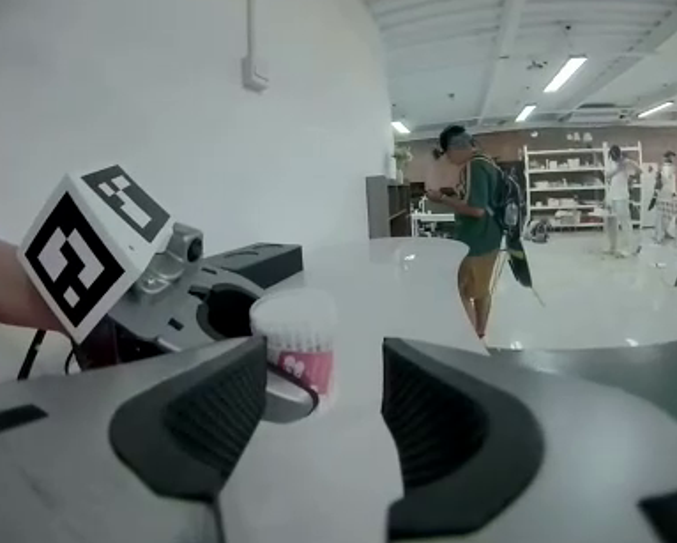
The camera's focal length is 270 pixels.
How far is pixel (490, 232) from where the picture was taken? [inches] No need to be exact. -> 60 inches or so.
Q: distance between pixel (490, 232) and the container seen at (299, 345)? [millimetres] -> The distance is about 1687 millimetres.
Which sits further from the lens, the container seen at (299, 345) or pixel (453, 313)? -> Pixel (453, 313) is farther.
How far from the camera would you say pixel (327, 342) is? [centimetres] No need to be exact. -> 17 centimetres.
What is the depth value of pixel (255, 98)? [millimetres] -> That's 658 millimetres.
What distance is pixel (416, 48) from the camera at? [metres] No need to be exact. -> Looks like 2.30 metres.
